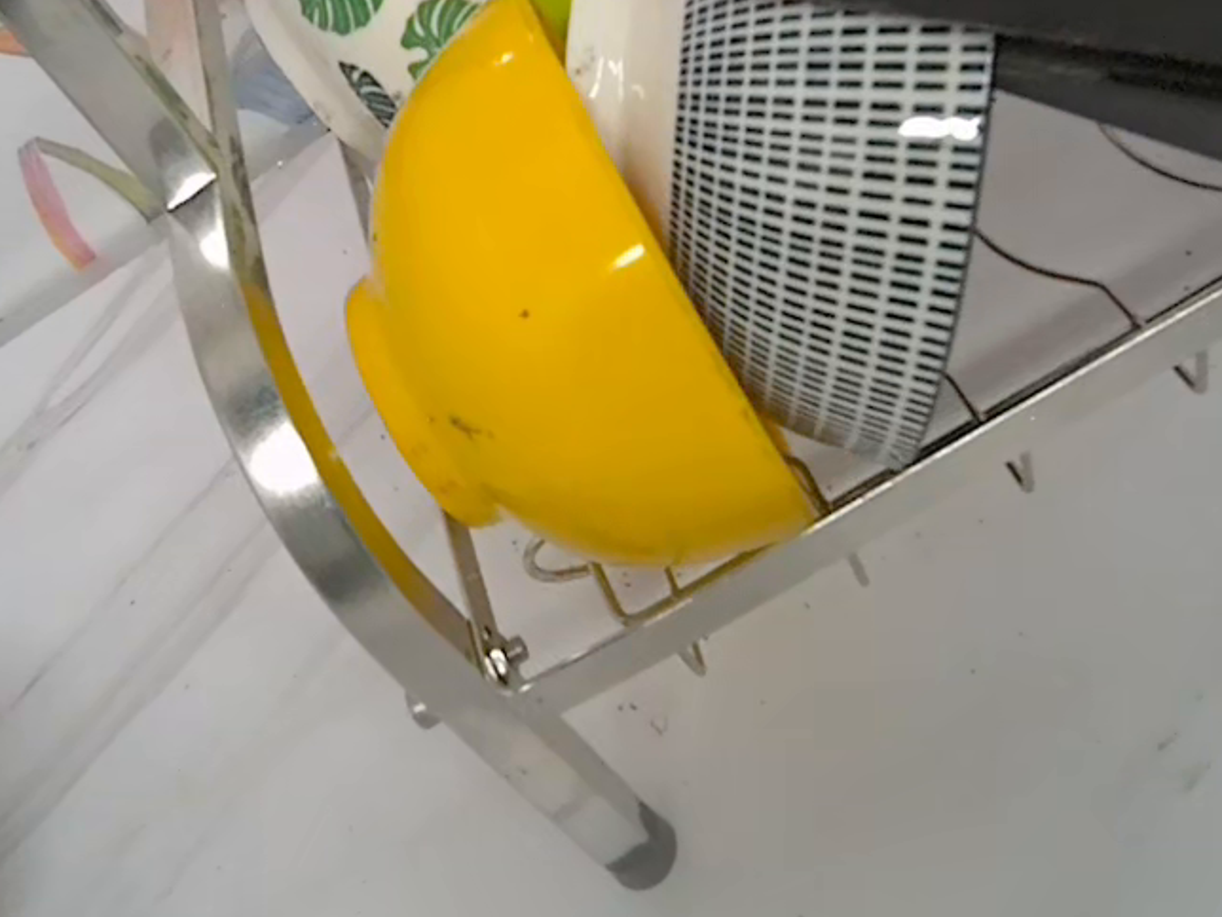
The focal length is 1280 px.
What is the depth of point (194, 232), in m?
0.221
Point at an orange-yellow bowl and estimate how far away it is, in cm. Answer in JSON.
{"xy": [555, 390], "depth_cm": 20.3}
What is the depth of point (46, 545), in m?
0.442
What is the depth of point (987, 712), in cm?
26.8
